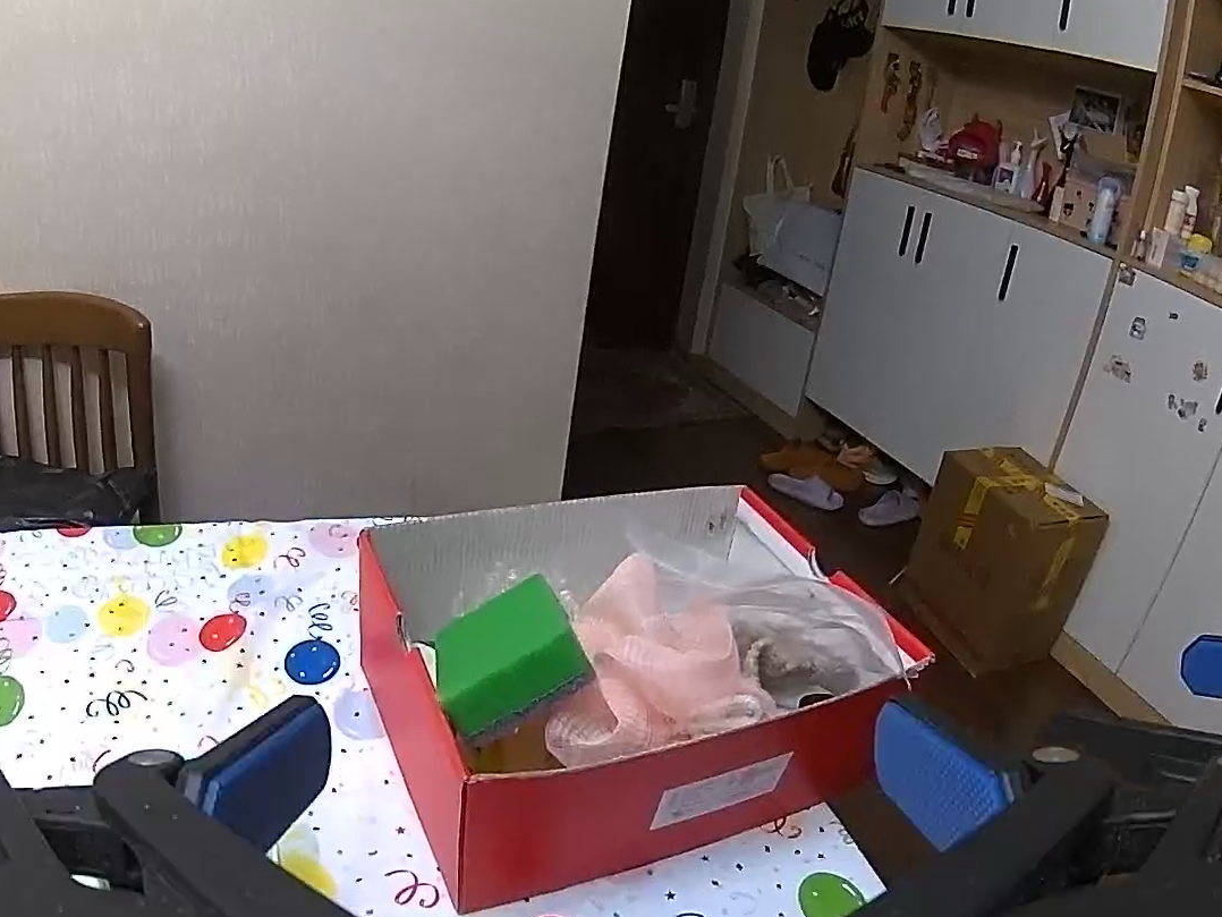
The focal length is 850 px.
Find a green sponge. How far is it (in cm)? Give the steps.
Pixel: (512, 659)
Edges: (440, 701), (571, 625)
Span in the image = √((571 − 440)² + (701 − 625)²) = 151 px
Actual span ≈ 6.9 cm
Depth = focal length × actual span ÷ span in the image = 850 × 6.9 ÷ 151 = 38.8 cm
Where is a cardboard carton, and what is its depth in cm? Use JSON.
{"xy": [1000, 551], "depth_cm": 175.6}
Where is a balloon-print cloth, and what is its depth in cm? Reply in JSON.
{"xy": [48, 642], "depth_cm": 49.9}
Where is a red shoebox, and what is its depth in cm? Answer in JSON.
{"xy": [682, 800], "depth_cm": 41.1}
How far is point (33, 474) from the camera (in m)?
1.079
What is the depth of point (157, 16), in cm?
93.6
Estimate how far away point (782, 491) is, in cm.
254.4
